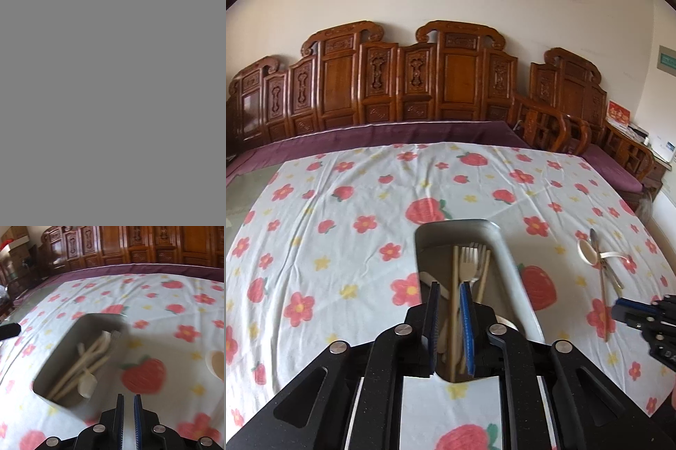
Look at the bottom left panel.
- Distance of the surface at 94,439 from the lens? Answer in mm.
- 61 millimeters, roughly.
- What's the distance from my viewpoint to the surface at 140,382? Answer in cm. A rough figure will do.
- I'd estimate 24 centimeters.
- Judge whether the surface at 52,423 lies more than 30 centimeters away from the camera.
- no
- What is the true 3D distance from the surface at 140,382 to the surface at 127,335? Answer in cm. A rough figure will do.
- Just about 10 centimeters.
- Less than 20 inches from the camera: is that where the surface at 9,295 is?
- no
